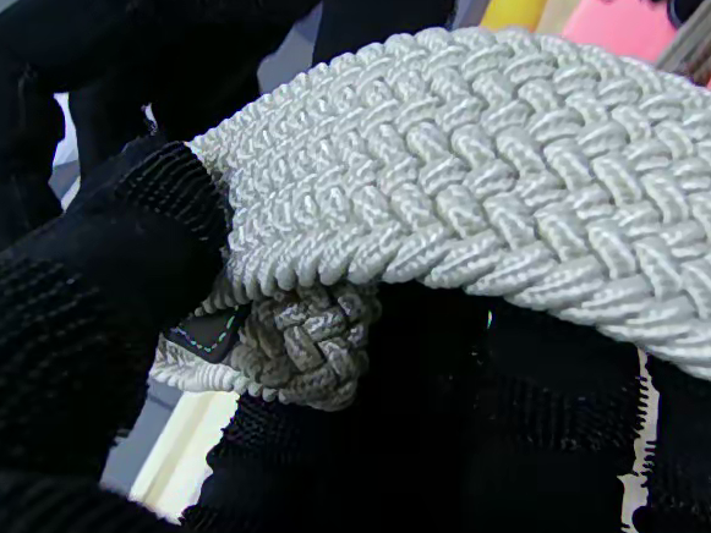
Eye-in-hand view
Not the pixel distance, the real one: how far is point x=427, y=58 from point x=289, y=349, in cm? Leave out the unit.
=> 4.6
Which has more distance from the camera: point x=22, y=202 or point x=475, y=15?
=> point x=475, y=15
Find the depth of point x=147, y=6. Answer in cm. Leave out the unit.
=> 15.6
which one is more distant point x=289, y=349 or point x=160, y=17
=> point x=160, y=17
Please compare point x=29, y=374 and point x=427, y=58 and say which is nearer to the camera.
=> point x=29, y=374
